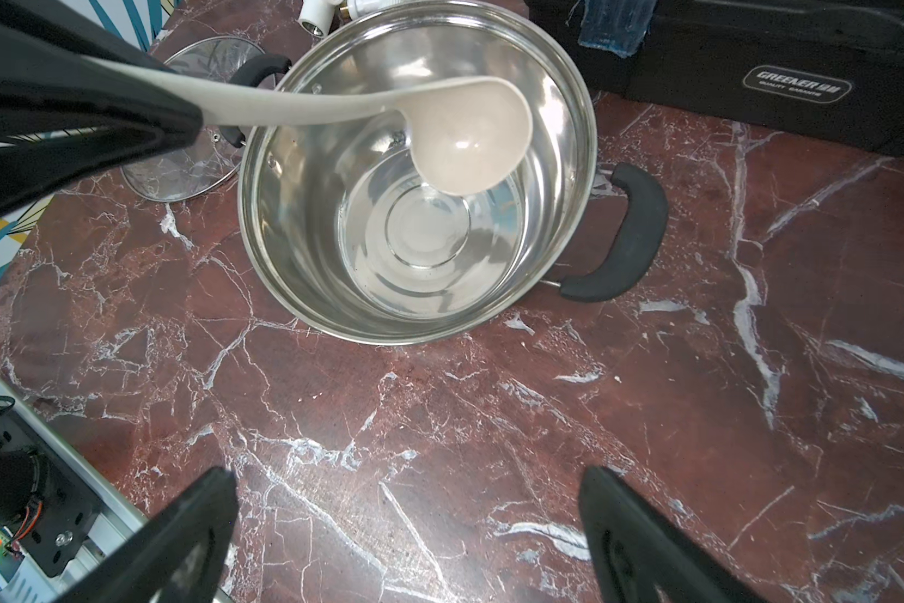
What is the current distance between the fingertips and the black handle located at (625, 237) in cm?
Approximately 18.0 cm.
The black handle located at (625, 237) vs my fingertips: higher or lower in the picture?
Higher.
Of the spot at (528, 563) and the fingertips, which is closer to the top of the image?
The fingertips.
